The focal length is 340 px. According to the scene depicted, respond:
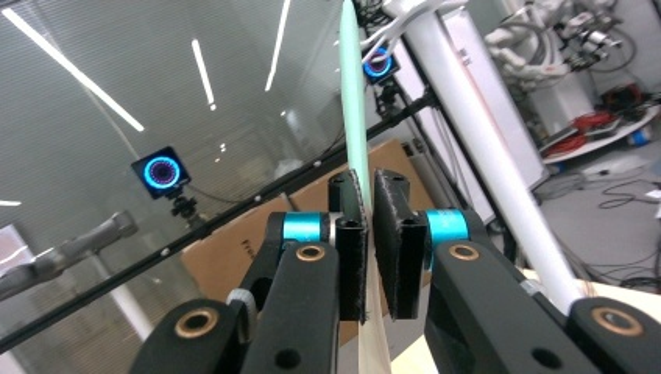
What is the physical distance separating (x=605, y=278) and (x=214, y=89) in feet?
9.031

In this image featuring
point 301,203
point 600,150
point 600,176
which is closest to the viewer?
point 301,203

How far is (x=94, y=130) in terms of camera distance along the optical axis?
2.441 metres

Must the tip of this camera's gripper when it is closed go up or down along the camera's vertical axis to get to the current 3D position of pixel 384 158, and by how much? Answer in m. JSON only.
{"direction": "up", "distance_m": 0.181}

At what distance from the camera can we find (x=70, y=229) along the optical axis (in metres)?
2.367

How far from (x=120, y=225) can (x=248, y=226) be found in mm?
638

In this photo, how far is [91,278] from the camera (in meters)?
2.125

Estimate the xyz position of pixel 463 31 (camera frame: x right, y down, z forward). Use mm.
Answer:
(887, -1030, 2250)

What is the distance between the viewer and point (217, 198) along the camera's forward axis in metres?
2.717

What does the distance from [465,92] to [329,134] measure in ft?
9.252

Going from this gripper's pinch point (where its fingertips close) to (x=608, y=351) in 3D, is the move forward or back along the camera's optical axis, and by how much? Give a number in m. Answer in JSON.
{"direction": "back", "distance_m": 0.067}

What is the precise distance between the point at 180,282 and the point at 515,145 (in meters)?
2.667

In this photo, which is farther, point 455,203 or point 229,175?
point 229,175

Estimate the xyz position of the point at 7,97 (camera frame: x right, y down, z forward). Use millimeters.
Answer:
(-2202, -603, 2290)

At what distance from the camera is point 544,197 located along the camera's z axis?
2321 millimetres

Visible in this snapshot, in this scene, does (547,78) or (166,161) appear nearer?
(166,161)

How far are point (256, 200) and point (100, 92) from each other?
2.072m

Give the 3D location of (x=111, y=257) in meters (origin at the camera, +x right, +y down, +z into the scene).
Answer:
(-1.407, 0.462, 2.154)

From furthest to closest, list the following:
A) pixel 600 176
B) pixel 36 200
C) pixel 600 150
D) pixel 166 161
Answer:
1. pixel 600 150
2. pixel 36 200
3. pixel 600 176
4. pixel 166 161

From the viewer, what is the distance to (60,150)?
7.766 ft

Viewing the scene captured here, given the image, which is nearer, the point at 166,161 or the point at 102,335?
the point at 166,161

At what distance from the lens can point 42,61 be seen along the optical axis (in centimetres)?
235.9

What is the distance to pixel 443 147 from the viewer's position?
1521 millimetres

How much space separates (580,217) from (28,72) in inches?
143.78

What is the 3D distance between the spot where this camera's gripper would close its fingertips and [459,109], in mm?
126

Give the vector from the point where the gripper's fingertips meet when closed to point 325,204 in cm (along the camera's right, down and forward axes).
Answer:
(-4.4, 10.4, 187.6)

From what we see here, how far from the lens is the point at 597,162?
7.654ft
